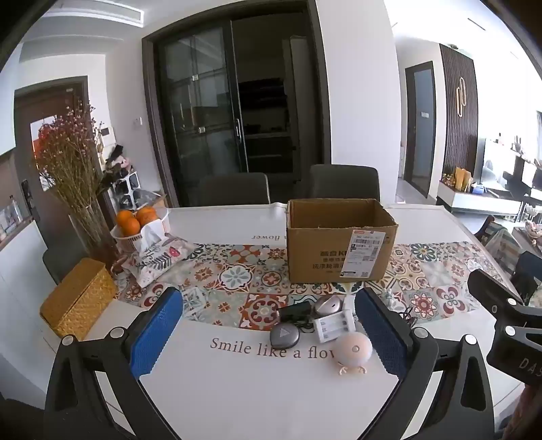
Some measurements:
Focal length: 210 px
The estimated depth of point (285,53) from the camera is 1.3 m.
The distance between the lens and point (350,132) is 1.4 m.
The scene depth at point (154,74) is 1.3 m.
Measured point to point, point (154,74) and point (285,53) are 1.2 m apart.
